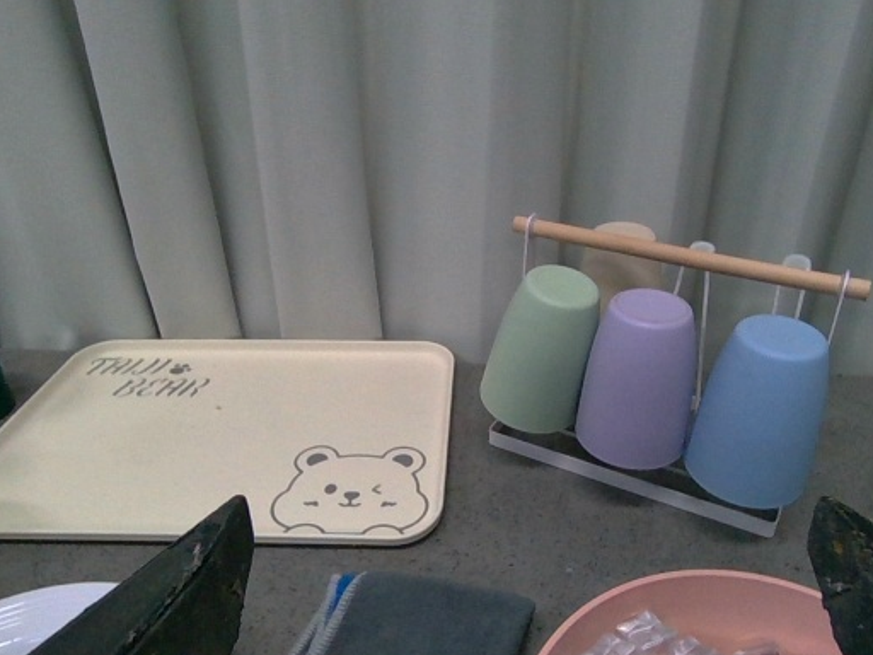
(1) gripper has to go left to reach the pink bowl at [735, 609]?
a) Yes
b) No
Solution: b
(2) How far to go forward till I'm level with the pink bowl?
a) 3 cm
b) 32 cm
c) 7 cm
d) 15 cm
Solution: d
(3) Need the vertical delta between the gripper's pointing axis and the pink bowl in tool coordinates.
a) 20 cm up
b) 20 cm down
Solution: b
